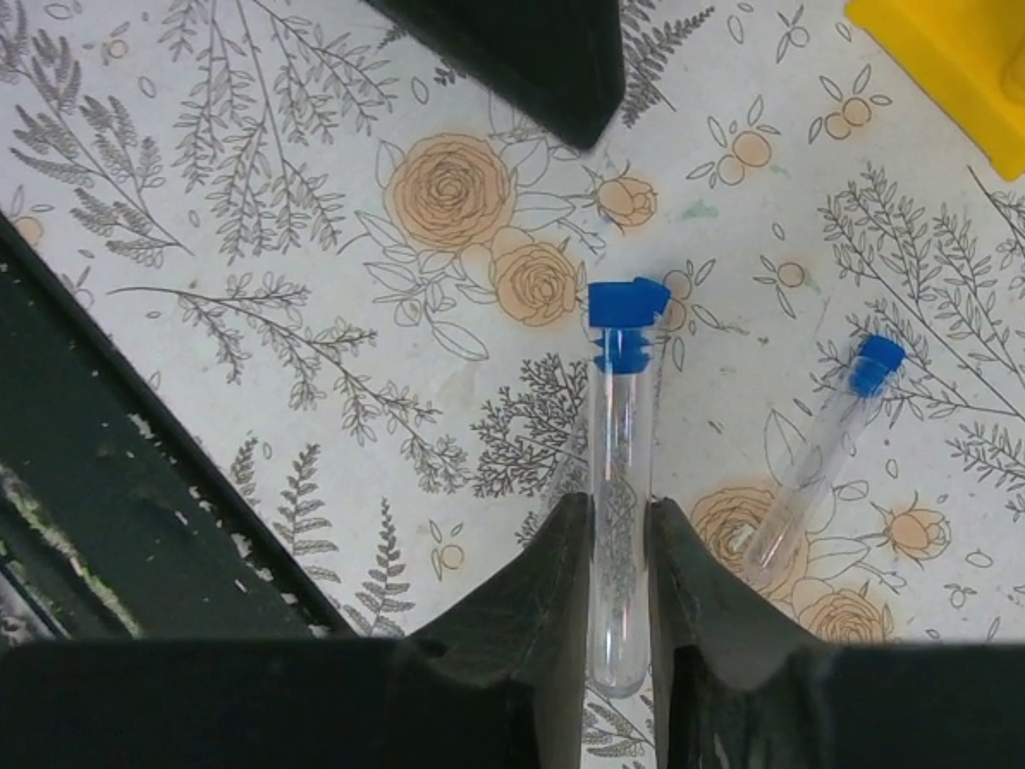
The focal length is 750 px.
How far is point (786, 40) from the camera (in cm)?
24.4
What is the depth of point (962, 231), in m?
0.240
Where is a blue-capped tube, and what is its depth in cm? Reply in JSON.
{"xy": [852, 405], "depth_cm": 23.7}
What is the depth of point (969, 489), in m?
0.235
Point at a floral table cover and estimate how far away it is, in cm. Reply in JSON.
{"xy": [325, 236], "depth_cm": 24.0}
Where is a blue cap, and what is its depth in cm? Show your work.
Position in the image: (877, 356)
Edge pixels: (860, 396), (888, 339)
Span in the image = √((888 - 860)² + (396 - 339)²) = 64 px
Physical span ≈ 1.9 cm
Distance = focal length · physical span / span in the image = 750 · 1.9 / 64 = 22.3 cm
